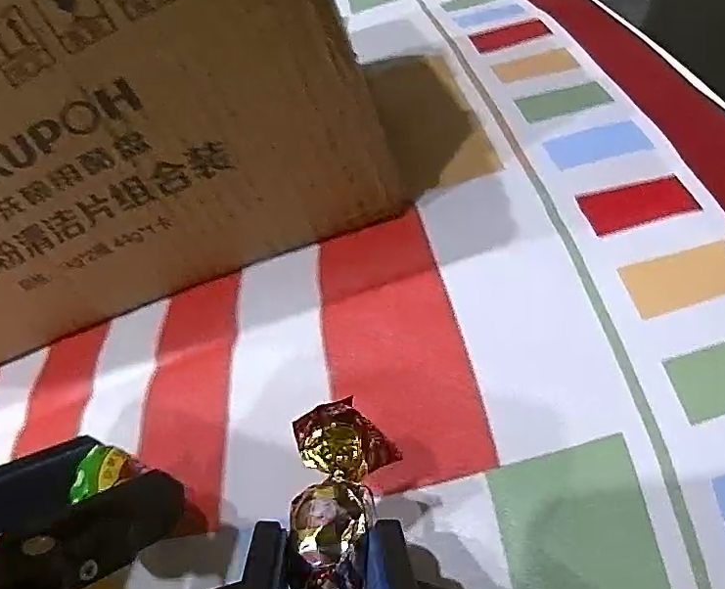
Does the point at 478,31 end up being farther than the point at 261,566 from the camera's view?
Yes

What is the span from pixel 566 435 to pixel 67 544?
123 mm

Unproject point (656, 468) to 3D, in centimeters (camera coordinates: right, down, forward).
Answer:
(7.4, 4.1, 13.4)

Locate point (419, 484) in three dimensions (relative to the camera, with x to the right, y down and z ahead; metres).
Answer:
(0.015, 0.049, 0.152)

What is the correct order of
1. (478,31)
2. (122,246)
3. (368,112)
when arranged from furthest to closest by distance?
1. (478,31)
2. (122,246)
3. (368,112)

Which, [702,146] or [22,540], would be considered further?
[702,146]

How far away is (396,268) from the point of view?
206mm

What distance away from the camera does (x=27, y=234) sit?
0.197 meters

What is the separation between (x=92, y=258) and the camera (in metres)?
0.212

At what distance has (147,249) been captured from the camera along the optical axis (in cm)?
21.4

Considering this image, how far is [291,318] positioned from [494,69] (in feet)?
0.540

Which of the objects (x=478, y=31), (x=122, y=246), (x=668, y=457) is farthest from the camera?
(x=478, y=31)

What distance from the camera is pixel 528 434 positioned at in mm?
152

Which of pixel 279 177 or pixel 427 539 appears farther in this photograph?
pixel 279 177

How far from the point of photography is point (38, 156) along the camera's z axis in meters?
0.175

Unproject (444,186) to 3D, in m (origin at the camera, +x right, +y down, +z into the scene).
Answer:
(0.032, -0.042, 0.228)

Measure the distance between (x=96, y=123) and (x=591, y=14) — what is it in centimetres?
26.1

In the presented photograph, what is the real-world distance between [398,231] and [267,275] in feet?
0.168

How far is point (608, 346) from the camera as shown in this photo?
0.161 m

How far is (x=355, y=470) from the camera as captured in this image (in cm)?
12.6

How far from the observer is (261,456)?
17.3 centimetres

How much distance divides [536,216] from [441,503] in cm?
10.6

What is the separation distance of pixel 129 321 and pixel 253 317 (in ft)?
0.200
